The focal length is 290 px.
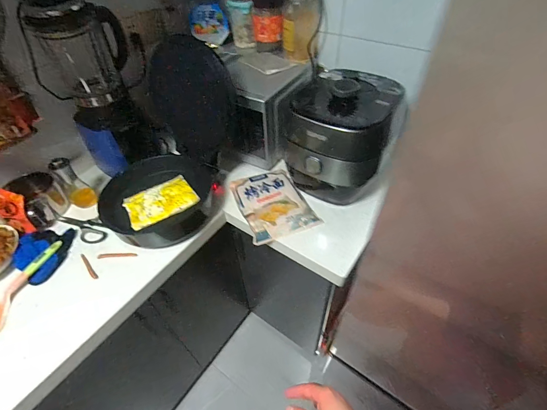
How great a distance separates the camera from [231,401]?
4.512 ft

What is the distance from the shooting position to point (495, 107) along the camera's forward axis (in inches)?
17.10

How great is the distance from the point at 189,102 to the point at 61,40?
325 millimetres

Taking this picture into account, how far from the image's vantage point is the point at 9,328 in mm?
660

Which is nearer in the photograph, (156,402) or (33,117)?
(33,117)

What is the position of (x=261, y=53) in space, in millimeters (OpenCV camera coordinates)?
(-41, -526, 1012)

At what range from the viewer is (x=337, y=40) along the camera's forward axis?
3.062 feet

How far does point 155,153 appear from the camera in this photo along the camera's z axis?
913mm

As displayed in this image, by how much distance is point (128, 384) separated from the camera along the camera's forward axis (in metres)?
1.202

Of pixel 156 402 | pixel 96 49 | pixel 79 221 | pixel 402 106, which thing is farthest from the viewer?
pixel 156 402

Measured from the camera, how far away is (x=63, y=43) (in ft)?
2.316

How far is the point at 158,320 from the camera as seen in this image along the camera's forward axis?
1327 millimetres

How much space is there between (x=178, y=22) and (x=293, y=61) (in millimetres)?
422

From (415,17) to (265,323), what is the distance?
1376mm

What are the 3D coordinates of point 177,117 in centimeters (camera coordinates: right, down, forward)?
(-29.6, -27.2, 89.7)

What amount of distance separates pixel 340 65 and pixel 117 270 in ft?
3.011

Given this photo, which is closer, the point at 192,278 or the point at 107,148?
the point at 107,148

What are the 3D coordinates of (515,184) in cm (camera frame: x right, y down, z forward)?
(37.7, -3.1, 45.3)

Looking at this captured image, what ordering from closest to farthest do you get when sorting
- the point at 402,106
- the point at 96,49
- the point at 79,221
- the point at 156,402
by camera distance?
the point at 402,106, the point at 96,49, the point at 79,221, the point at 156,402

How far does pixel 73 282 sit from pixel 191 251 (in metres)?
0.290

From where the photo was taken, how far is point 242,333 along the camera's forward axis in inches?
58.74

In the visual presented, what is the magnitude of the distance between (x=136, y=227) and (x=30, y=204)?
335mm

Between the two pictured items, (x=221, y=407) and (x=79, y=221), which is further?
(x=221, y=407)
